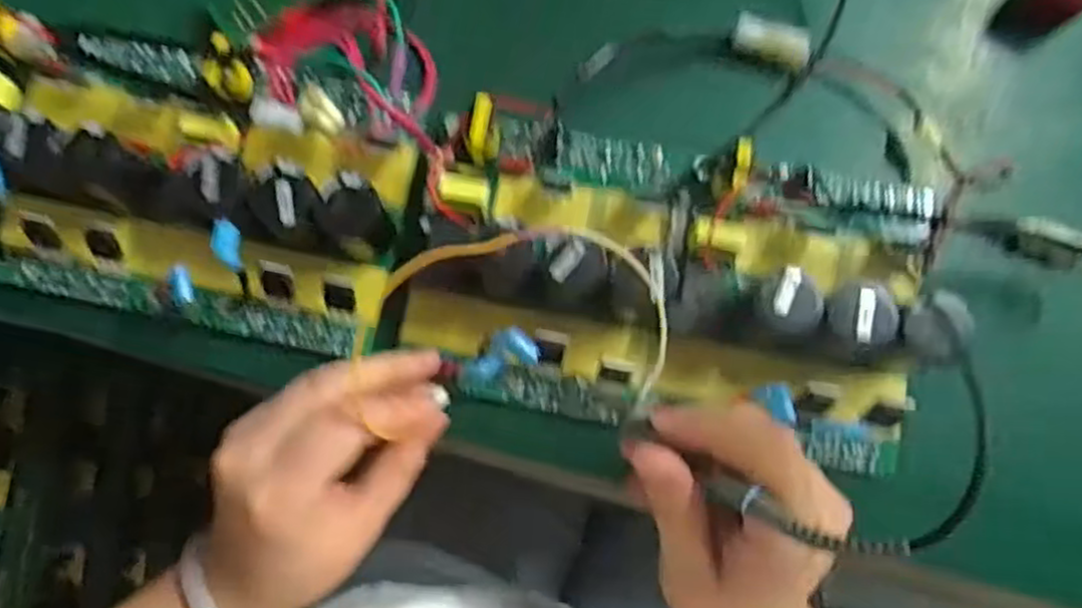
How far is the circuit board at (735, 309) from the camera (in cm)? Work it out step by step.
Edges: (420, 224), (969, 334)
Physical size ≈ 25.5 cm
Size in pixels = sqrt((969 - 420)^2 + (334 - 224)^2) = 560 px
Focal length ≈ 740 px
Depth = focal length * physical size / size in pixels = 740 * 25.5 / 560 = 33.7 cm
